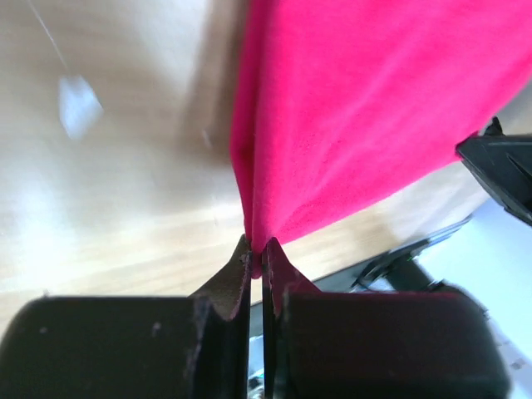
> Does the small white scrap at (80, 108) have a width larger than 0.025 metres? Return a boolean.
false
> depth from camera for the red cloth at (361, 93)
Looks like 14.4 centimetres.
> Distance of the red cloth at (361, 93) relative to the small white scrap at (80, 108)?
Roughly 11.0 centimetres.
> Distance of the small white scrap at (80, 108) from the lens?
Depth: 9.3 centimetres.
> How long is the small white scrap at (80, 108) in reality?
I make the small white scrap at (80, 108) about 1.7 centimetres.
